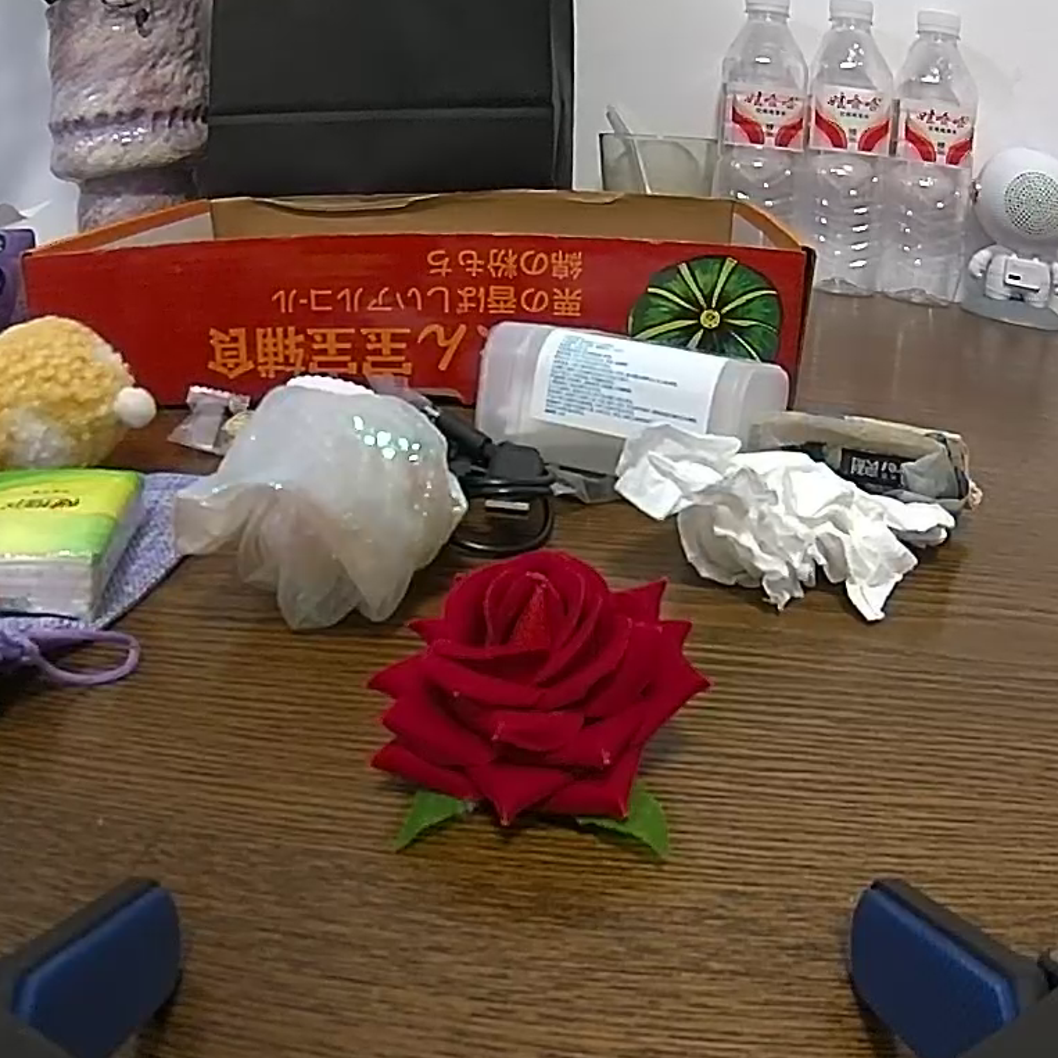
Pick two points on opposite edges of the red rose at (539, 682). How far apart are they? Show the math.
Real size ≈ 4.7 cm
Edges: (413, 626), (652, 734)
Size in pixels = √((652 − 413)² + (734 − 626)²) = 262 px
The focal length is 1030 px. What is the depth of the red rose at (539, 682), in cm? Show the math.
Distance from the camera = focal length × real size / size in pixels = 1030 × 4.7 / 262 = 18.5 cm
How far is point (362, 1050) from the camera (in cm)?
13.9
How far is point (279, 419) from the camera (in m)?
0.22
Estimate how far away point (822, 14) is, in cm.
64.0
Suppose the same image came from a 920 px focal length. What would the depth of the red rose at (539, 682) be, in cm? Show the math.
Distance from the camera = focal length × real size / size in pixels = 920 × 4.7 / 262 = 16.5 cm
